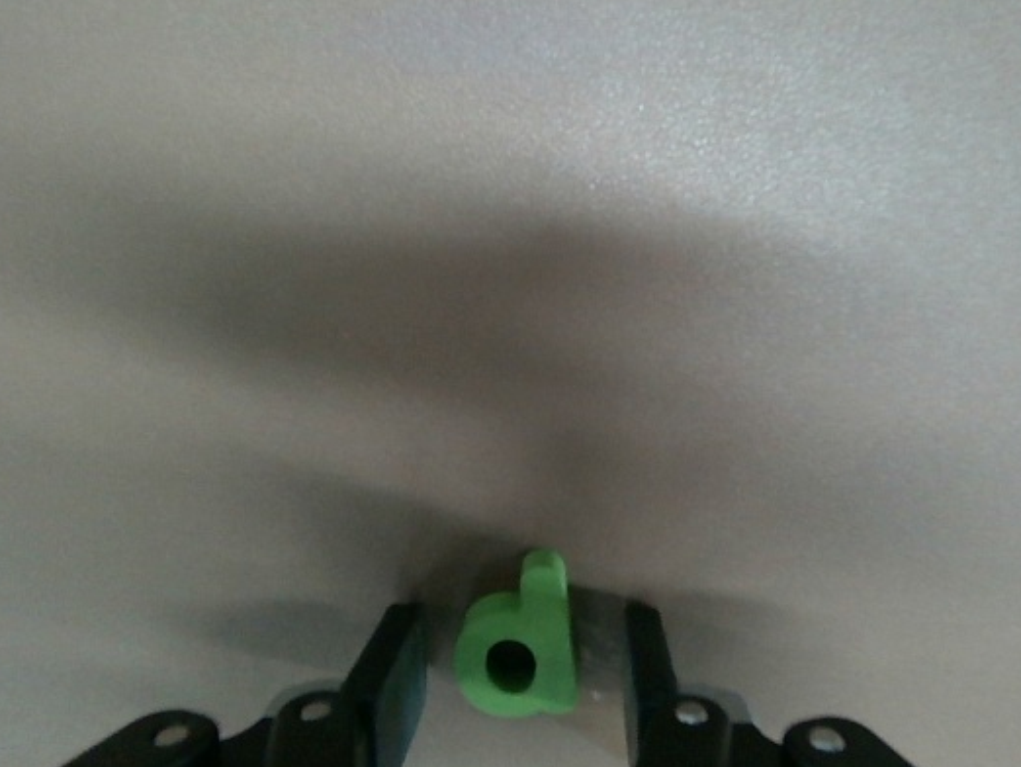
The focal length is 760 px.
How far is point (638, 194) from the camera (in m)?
0.137
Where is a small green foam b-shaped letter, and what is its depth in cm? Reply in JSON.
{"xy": [515, 648], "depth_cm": 15.4}
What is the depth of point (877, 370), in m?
0.142
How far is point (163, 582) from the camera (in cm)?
15.6
